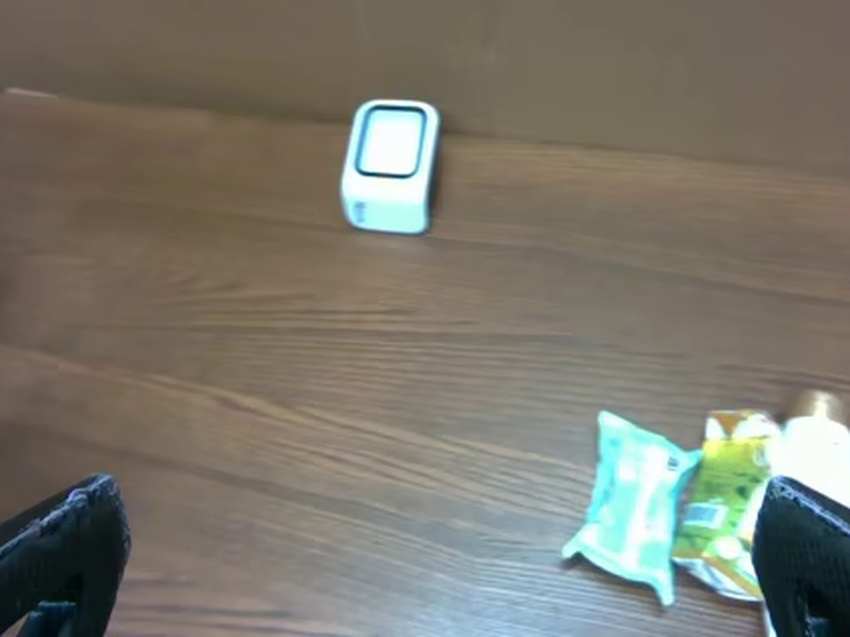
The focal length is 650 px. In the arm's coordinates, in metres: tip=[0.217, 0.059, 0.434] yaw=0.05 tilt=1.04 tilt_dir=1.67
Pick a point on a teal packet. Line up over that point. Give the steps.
Teal packet: at (624, 539)
Going straight down, the gripper lands: below the image
Offset right in the image ≈ 0.099 m
Offset up in the image ≈ 0.088 m
Image right, in the arm's axes = (cos(yaw), sin(yaw)) = (cos(0.05), sin(0.05)) = (0.999, 0.050)
Image up, in the arm's axes = (-sin(yaw), cos(yaw)) = (-0.050, 0.999)
Move = offset right * image right + offset up * image up = 0.099 * (0.999, 0.050) + 0.088 * (-0.050, 0.999) = (0.095, 0.093) m
Goal = tip + move = (0.217, 0.059) + (0.095, 0.093) = (0.312, 0.152) m
Length of the move = sqrt(0.095^2 + 0.093^2) = 0.133 m
Lined up before moving (within 0.02 m)? 0.133 >= 0.02, so no
